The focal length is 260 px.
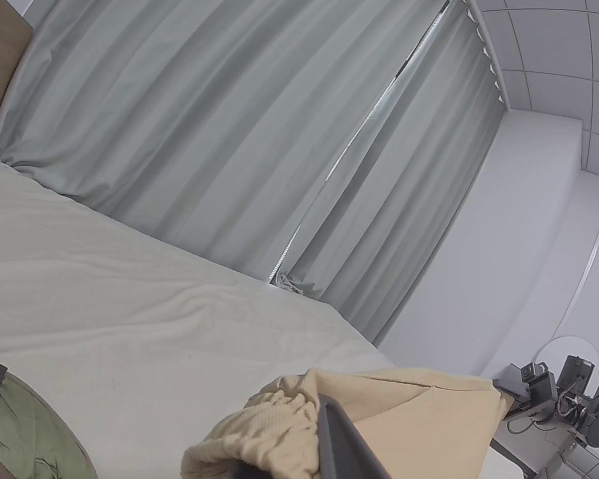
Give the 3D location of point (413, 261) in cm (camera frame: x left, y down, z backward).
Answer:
(-93.5, 16.9, -204.2)

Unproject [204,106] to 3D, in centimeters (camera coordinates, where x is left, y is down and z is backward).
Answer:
(38.2, -54.5, -97.8)

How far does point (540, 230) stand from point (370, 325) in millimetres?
1655

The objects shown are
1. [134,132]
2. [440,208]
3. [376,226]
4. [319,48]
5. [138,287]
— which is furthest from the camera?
[440,208]

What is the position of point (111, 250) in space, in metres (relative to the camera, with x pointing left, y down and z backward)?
(0.556, 0.023, -0.678)

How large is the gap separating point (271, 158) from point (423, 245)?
4.857 ft

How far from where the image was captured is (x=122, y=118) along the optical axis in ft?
2.69

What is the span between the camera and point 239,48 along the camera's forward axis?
977mm

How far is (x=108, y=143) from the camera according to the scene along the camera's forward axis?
820mm

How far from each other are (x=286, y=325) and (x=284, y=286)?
55.1 cm

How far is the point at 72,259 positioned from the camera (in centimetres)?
50.3

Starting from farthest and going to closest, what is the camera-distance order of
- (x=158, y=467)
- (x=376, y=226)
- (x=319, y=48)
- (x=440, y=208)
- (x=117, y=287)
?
(x=440, y=208) > (x=376, y=226) > (x=319, y=48) > (x=117, y=287) > (x=158, y=467)

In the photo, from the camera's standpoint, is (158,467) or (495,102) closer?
(158,467)

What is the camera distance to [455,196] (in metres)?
2.05

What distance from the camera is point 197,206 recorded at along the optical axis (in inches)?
43.64

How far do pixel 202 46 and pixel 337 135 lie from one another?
757 mm

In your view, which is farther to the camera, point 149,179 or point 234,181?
point 234,181

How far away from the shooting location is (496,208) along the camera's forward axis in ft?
6.46

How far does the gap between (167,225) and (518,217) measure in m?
2.54

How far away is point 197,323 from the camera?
61.2 cm

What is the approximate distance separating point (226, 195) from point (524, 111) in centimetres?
297.4

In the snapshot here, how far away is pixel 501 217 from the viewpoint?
1.92 metres

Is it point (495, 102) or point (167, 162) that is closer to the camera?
point (167, 162)
